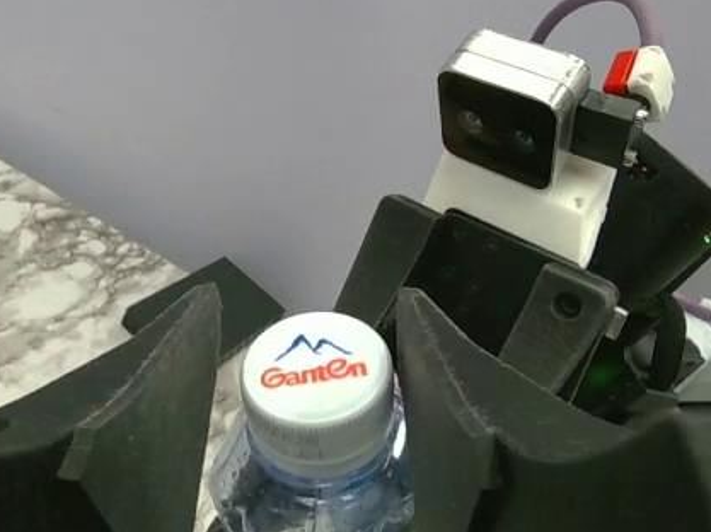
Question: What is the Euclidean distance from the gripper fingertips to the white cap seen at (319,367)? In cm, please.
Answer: 1.6

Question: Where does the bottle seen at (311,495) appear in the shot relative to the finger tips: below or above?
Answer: Below

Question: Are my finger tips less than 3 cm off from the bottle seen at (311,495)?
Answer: No

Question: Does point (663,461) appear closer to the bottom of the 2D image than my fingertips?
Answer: Yes

